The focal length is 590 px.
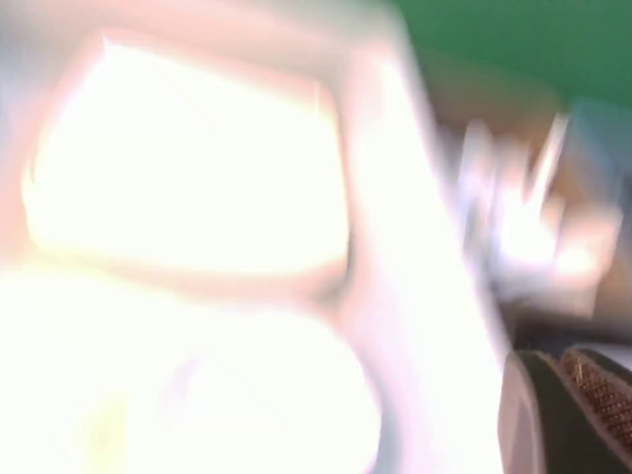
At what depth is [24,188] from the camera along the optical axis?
16.46 inches

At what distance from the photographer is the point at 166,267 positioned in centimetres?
41.9

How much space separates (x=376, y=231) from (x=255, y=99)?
16.6 centimetres

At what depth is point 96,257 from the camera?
41.0 cm

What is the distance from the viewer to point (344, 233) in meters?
0.45

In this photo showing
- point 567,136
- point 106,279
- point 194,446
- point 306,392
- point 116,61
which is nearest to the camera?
point 194,446

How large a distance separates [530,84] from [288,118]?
0.31 m

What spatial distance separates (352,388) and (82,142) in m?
0.24

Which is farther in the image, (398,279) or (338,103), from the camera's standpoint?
(338,103)

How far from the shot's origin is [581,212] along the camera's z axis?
0.59 metres

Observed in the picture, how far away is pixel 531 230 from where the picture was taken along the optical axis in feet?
1.76

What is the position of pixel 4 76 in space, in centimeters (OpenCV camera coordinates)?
(-24.5, -12.7, 47.5)

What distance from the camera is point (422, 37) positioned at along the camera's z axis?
600mm

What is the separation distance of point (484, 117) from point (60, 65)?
417mm

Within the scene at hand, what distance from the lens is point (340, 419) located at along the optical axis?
327 mm

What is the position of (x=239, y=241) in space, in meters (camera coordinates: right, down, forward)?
(-0.053, 0.003, 0.413)

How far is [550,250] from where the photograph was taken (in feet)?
1.81

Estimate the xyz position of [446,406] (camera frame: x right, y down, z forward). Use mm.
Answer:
(72, 95, 330)

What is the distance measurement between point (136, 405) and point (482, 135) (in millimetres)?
453

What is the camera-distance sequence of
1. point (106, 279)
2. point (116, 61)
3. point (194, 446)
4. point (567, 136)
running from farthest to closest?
1. point (567, 136)
2. point (116, 61)
3. point (106, 279)
4. point (194, 446)

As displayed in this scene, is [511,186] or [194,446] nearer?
[194,446]

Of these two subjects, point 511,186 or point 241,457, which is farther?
point 511,186

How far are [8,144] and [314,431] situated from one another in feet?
1.00
